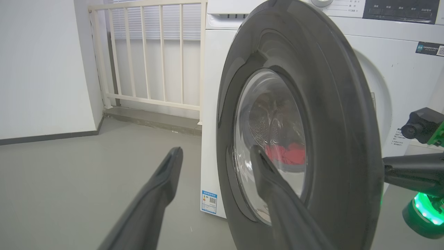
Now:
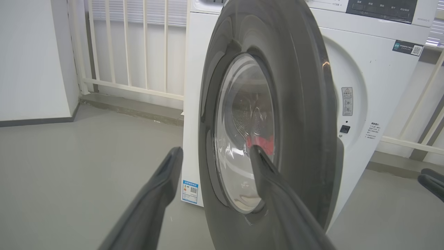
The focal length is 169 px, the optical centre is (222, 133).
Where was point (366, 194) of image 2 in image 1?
[396, 203]
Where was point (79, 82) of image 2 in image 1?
[103, 97]
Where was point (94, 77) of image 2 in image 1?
[116, 92]
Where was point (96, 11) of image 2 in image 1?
[117, 31]
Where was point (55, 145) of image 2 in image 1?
[82, 157]
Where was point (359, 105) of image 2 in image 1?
[383, 110]
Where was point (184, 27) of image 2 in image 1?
[198, 41]
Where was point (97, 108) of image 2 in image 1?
[120, 121]
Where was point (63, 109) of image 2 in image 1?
[89, 123]
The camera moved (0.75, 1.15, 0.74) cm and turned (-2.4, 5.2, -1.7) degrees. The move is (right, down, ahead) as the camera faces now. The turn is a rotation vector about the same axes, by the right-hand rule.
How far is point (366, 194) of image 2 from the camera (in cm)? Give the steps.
Match in image 1: (396, 203)
Lens distortion: too large to triangulate
Depth by eye ≈ 98.4 cm
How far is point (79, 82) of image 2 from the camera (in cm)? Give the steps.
Match in image 1: (103, 97)
Lens distortion: too large to triangulate
Depth by eye ≈ 169.7 cm
